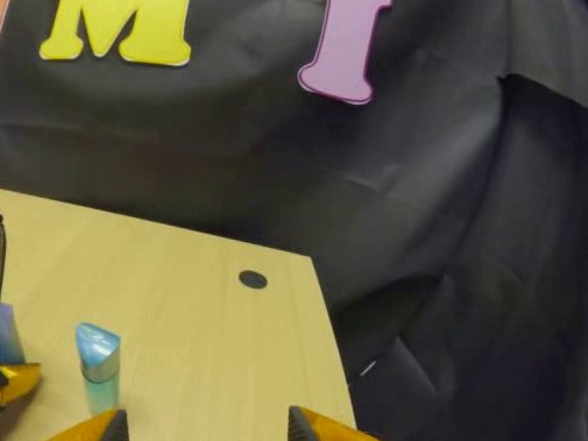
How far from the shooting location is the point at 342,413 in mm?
431

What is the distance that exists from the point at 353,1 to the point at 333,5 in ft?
0.152

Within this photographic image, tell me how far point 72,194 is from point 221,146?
1.250ft

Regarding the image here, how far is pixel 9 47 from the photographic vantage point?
22.50 inches

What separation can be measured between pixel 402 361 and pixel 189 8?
1.166 metres

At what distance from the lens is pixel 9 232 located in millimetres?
560

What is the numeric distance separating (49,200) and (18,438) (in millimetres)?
667

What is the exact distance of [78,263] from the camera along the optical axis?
0.547 meters

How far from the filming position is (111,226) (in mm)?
705

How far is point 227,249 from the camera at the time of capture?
765mm

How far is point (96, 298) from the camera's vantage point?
0.485 meters

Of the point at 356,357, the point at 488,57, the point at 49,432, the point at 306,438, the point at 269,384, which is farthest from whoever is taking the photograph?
the point at 356,357

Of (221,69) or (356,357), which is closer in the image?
(221,69)

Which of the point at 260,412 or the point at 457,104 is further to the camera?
the point at 457,104

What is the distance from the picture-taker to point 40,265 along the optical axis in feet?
1.650

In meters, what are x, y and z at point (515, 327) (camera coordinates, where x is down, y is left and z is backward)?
(0.275, -0.573, -0.754)

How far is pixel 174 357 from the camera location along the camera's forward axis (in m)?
0.433

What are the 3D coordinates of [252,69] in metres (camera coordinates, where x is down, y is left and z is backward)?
(-0.330, 0.065, -0.642)

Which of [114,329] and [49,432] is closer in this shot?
[49,432]

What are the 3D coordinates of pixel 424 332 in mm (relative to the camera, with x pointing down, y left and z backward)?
(353, -397, -976)

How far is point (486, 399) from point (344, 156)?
30.87 inches

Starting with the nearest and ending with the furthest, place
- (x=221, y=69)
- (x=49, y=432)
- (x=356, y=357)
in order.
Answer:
1. (x=49, y=432)
2. (x=221, y=69)
3. (x=356, y=357)

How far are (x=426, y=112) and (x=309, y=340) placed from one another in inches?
24.42
